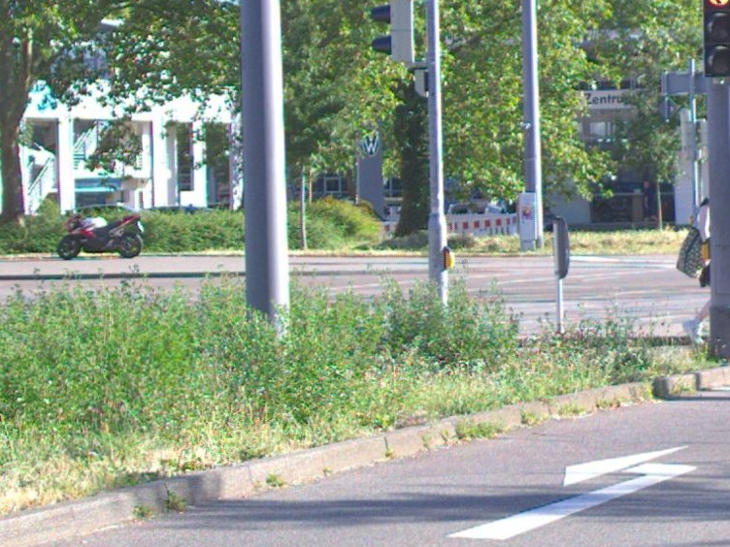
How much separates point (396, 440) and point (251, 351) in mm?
1661

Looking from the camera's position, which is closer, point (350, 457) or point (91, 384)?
point (350, 457)

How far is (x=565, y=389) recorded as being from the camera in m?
21.2

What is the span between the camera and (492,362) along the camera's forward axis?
24110 mm

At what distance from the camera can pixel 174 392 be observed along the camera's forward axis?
56.5 ft

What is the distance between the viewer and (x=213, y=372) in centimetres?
2054

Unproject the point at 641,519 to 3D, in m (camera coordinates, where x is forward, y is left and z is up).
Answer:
(14.71, -1.22, -1.08)

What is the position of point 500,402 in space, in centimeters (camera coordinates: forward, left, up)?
(1943, -79, -75)

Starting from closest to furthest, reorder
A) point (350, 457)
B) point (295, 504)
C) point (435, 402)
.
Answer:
point (295, 504) < point (350, 457) < point (435, 402)

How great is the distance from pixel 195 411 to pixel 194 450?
272mm

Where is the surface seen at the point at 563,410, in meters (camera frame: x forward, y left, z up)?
(20.18, -1.20, -0.83)

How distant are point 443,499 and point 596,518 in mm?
1032

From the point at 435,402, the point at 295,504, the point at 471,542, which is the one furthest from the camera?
the point at 435,402

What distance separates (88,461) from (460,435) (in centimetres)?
211

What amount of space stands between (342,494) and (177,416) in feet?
5.34

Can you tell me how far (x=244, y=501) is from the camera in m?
15.2

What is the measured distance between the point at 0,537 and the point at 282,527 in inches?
71.6

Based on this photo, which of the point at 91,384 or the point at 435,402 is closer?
the point at 91,384

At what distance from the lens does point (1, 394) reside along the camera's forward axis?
1791 cm

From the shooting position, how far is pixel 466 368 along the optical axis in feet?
76.8

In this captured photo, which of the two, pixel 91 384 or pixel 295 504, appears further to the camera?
pixel 91 384

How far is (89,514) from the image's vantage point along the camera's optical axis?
1374 centimetres

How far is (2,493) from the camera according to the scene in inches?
598
